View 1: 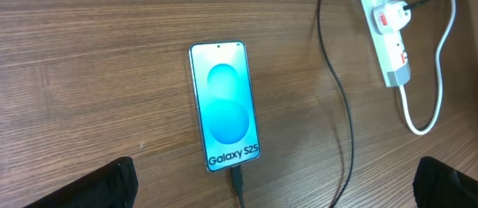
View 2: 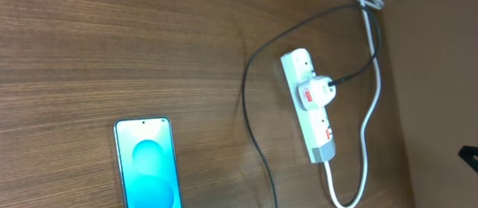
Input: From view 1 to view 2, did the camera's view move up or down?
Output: up
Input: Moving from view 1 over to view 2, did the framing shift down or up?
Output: up
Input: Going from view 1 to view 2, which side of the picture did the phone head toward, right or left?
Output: left
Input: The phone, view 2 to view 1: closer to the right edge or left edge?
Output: right edge
